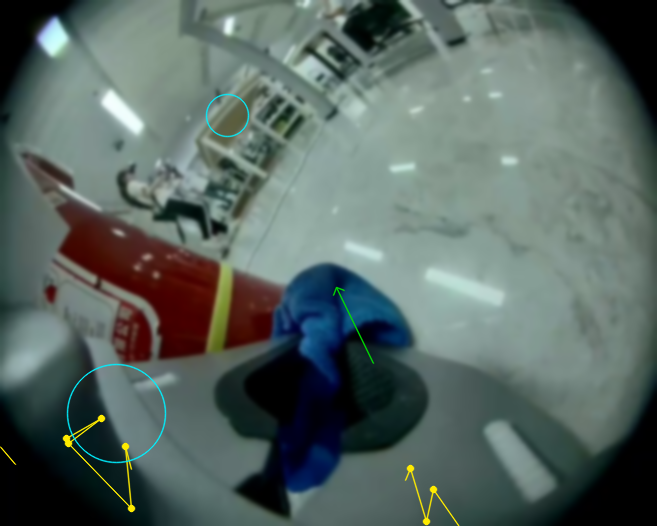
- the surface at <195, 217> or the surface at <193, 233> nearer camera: surface at <195, 217>
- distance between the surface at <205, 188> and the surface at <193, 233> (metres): 1.41
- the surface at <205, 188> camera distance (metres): 2.87
